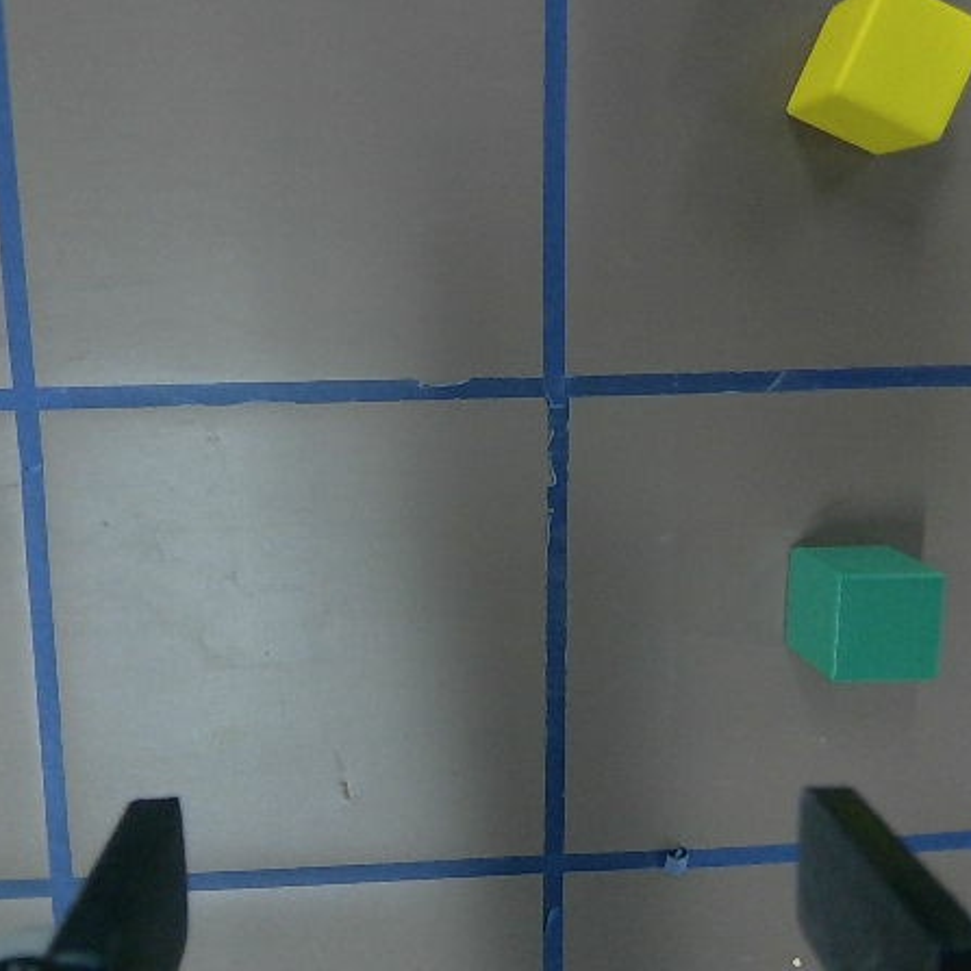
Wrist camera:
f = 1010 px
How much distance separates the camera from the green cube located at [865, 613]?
43.9 cm
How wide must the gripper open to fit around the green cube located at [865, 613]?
6.8 cm
